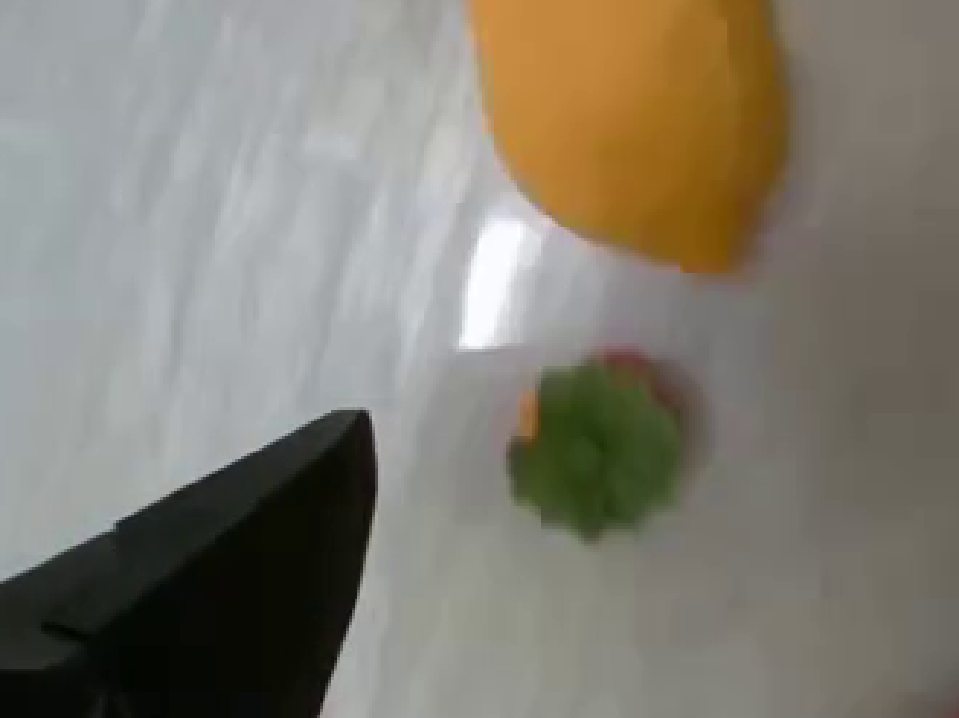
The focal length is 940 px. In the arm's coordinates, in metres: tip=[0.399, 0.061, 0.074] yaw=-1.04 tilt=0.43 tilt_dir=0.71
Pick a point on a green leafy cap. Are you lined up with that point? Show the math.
Green leafy cap: pixel (594, 446)
Where the gripper would land: (680, 419)
Offset right in the picture ≈ -0.016 m
Offset up in the picture ≈ -0.004 m
Picture right, in the arm's axes = (cos(yaw), sin(yaw)) = (cos(-1.04), sin(-1.04)) = (0.506, -0.862)
Picture up, in the arm's axes = (-sin(yaw), cos(yaw)) = (0.862, 0.506)
Move = offset right × picture right + offset up × picture up = -0.016 × (0.506, -0.862) + (-0.004) × (0.862, 0.506) = (-0.012, 0.012) m
Goal = tip + move = (0.399, 0.061) + (-0.012, 0.012) = (0.387, 0.073) m
Distance to move = √((-0.012)² + 0.012²) = 0.017 m
Lined up (within 0.02 m)? 0.017 < 0.02, so yes
